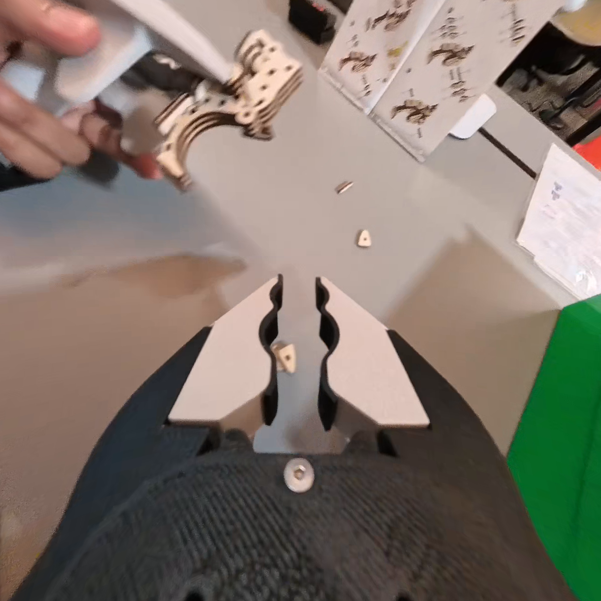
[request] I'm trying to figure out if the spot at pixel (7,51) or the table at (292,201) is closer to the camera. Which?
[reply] The spot at pixel (7,51)
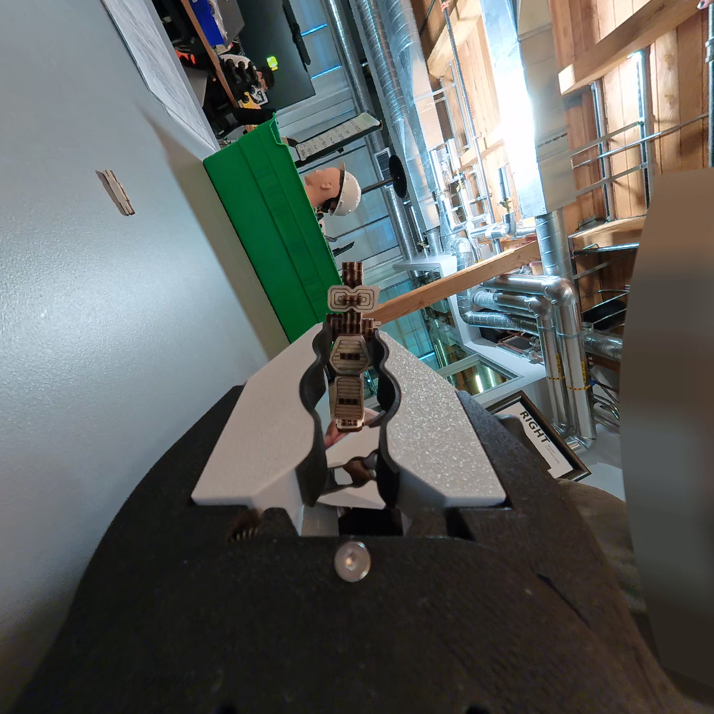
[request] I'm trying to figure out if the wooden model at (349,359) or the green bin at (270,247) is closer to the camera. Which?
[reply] The wooden model
